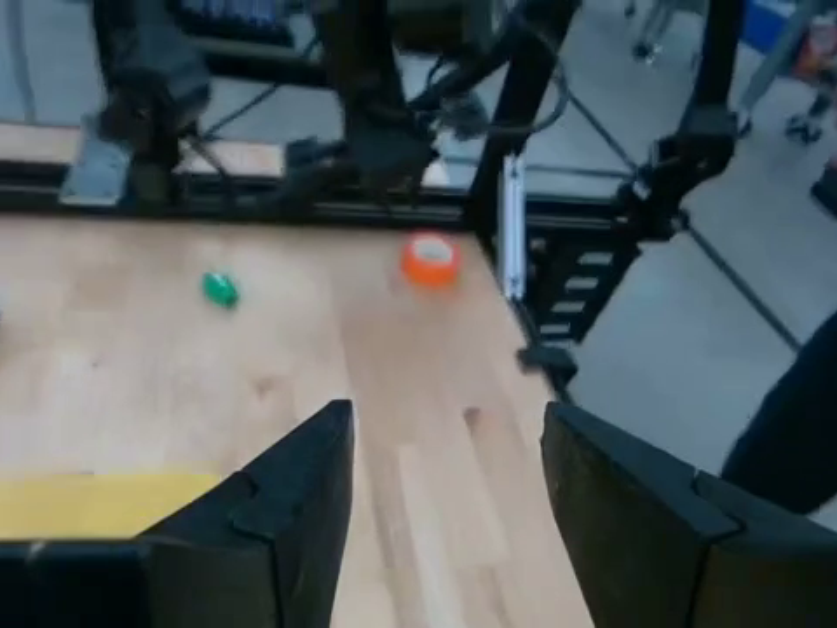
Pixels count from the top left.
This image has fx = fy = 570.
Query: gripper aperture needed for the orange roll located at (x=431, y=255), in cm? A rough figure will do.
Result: about 6 cm
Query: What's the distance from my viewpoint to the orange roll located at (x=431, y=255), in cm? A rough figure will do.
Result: about 58 cm
